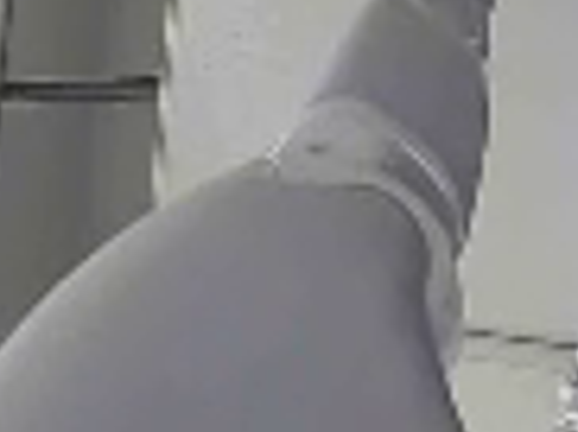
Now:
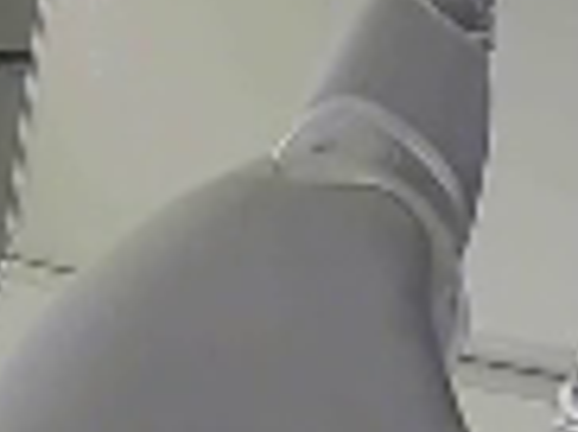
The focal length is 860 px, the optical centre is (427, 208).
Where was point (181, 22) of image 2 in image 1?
[314, 34]
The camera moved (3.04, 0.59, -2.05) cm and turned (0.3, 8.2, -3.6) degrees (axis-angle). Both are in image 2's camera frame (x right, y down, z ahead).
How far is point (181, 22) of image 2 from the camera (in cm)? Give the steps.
Match in image 1: (314, 34)
Lens distortion: too large to triangulate
Depth by eye ≈ 101.4 cm
